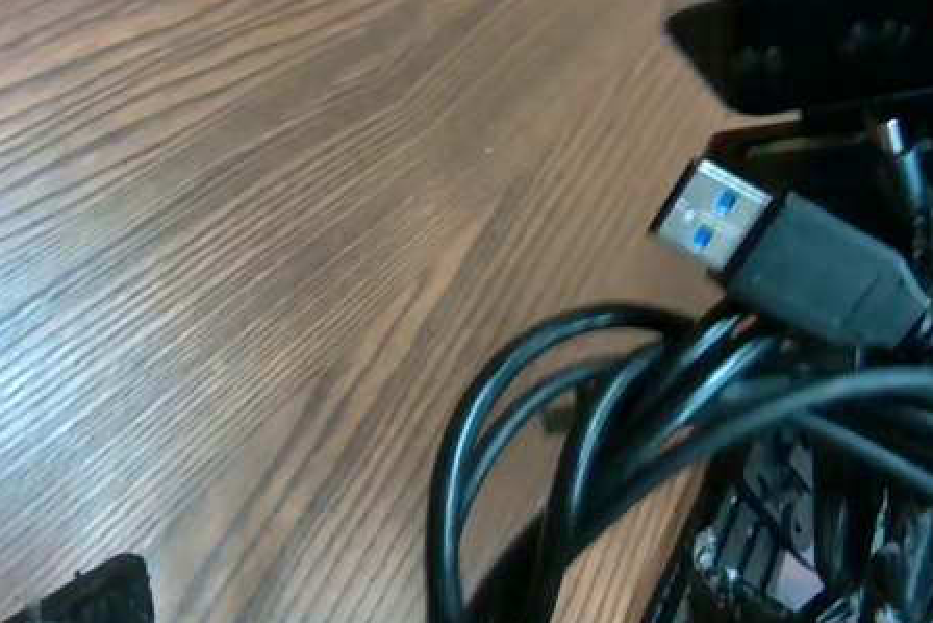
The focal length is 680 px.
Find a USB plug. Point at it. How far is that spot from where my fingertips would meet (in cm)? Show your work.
Where the fingertips would meet: at (422, 595), depth ~ 9.5 cm
USB plug: at (740, 215), depth ~ 12.0 cm
Forward = object depth - fingertip depth = 12.0 - 9.5 = 2.5 cm
Right of the fingertips ~ 5.6 cm
Down from the fingertips ~ -5.9 cm
Straight-line distance = sqrt(forward**2 + right**2 + down**2) = sqrt(2.5**2 + 5.6**2 + (-5.9)**2) = 8.5 cm
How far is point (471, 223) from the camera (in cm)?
34.9
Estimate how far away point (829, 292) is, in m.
0.120
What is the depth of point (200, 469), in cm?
24.7
